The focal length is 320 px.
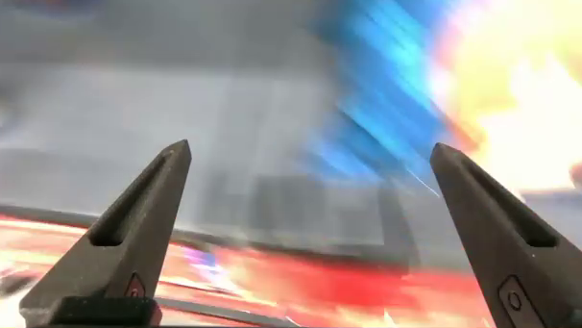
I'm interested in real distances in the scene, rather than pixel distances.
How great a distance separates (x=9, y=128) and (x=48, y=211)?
9.9 cm

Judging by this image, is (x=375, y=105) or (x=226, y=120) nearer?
(x=375, y=105)

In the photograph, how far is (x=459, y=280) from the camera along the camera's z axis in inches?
7.02

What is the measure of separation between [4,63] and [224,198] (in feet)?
0.910

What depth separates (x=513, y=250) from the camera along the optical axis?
3.05 inches

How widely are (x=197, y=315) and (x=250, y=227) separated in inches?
2.35

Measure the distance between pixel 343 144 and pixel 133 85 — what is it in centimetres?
19.1

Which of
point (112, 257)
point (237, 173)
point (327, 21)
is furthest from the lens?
point (327, 21)

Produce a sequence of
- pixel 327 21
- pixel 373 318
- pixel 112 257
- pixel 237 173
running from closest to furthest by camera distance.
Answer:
pixel 112 257, pixel 373 318, pixel 237 173, pixel 327 21

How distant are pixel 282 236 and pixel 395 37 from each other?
0.133 meters

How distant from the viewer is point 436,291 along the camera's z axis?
0.177m

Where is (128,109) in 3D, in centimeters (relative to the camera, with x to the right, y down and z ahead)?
(-13.6, -4.6, 25.9)

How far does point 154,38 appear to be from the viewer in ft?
0.969

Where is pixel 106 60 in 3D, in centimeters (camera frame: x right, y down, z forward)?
(-17.3, -9.7, 28.9)

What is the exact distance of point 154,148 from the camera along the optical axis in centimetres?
23.8

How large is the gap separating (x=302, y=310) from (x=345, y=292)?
1.07 inches

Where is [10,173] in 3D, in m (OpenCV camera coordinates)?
(-0.217, 0.007, 0.240)

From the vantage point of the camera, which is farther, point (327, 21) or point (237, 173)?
point (327, 21)

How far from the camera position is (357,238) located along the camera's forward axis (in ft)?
0.632

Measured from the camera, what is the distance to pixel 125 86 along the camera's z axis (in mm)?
272

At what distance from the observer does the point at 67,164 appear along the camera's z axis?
0.239 metres

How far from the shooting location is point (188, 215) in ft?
0.685

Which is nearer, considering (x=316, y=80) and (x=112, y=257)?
(x=112, y=257)
